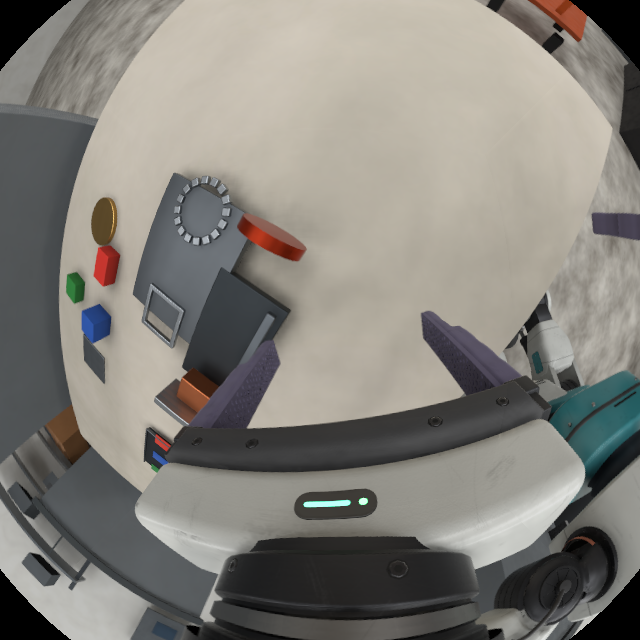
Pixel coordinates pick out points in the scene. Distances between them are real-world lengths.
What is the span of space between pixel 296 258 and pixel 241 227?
0.180ft

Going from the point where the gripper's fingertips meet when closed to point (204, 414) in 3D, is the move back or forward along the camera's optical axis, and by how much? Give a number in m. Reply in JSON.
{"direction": "back", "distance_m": 0.094}

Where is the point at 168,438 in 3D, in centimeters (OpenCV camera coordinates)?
(-35.5, 27.8, 45.0)

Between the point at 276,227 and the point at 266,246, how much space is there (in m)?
0.057

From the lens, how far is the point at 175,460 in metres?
0.066

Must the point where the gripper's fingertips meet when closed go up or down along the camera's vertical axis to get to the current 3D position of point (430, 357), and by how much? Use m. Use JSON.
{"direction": "down", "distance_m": 0.031}

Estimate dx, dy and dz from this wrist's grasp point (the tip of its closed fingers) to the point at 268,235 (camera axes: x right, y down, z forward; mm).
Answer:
(-65, -83, -25)

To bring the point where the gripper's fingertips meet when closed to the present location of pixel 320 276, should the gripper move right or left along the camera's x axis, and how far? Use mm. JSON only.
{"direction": "left", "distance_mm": 24}

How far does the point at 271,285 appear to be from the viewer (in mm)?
290

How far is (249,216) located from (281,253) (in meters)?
0.052

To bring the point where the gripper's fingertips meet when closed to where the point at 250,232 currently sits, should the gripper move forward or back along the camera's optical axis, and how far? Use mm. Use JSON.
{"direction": "back", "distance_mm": 24}

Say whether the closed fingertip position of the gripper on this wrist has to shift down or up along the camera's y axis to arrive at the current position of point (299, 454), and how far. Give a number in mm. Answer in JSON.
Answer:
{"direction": "down", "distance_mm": 23}

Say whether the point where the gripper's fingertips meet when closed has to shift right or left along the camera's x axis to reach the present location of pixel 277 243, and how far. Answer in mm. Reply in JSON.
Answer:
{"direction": "left", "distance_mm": 58}

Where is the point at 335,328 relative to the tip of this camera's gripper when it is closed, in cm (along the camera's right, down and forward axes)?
(-0.6, -0.6, 8.9)

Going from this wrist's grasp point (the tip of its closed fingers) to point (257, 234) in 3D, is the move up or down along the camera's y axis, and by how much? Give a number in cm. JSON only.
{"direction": "up", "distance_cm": 8.4}

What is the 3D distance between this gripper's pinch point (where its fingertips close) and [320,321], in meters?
0.094

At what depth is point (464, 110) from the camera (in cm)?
17.9

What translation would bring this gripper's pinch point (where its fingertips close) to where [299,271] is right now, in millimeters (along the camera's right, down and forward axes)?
(-48, -73, 73)

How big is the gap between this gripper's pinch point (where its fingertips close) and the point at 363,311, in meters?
0.086

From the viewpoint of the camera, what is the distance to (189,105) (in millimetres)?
219
